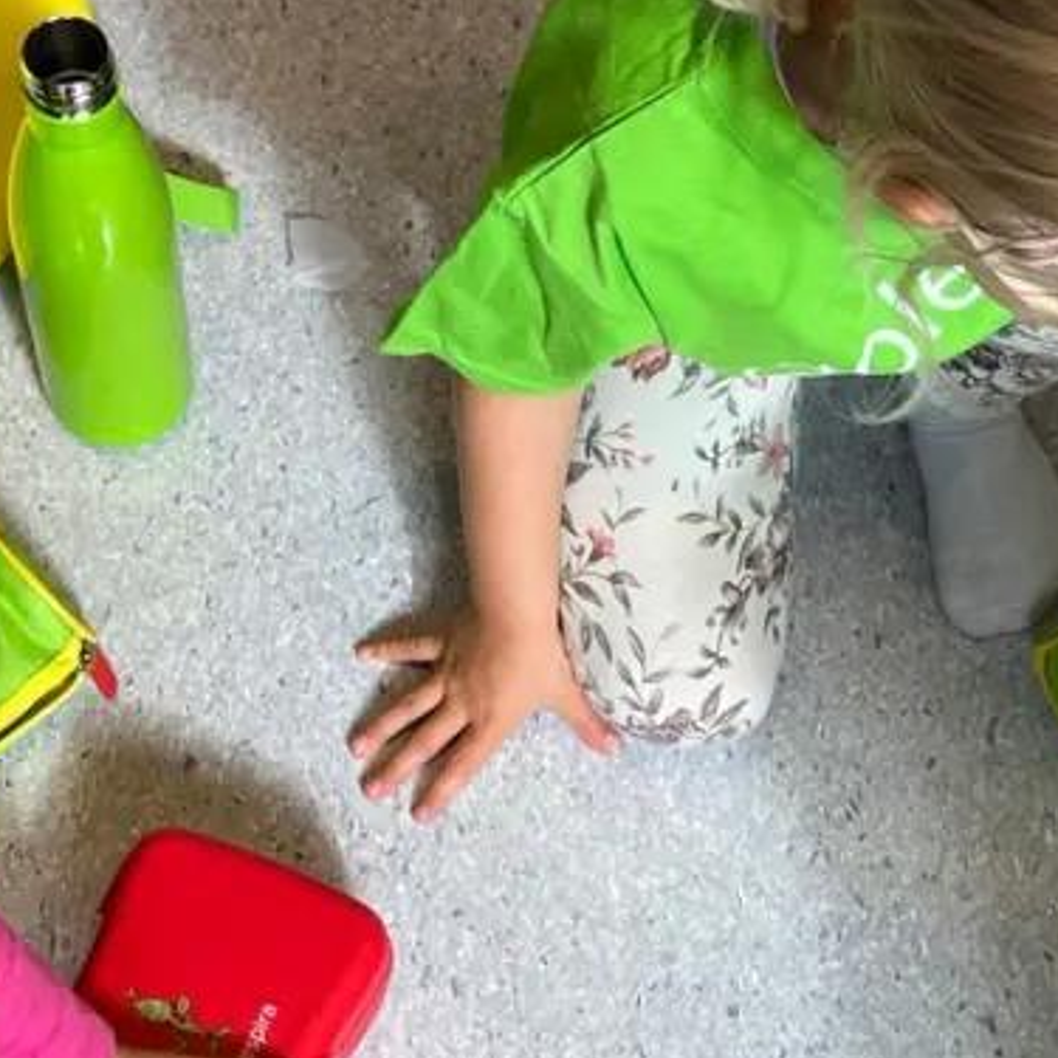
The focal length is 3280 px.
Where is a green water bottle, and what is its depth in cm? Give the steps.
Position in the image: (94, 244)
Endpoints: (57, 18), (128, 444)
Size in pixels = √((128 - 57)² + (444 - 18)²) = 432 px
Real size ≈ 15.8 cm
Depth = focal length · real size / size in pixels = 3280 · 15.8 / 432 = 120.0 cm
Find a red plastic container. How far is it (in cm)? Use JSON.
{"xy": [213, 1000], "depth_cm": 118.8}
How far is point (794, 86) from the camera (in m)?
1.005
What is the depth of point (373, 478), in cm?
128.7
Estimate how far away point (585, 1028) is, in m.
1.217
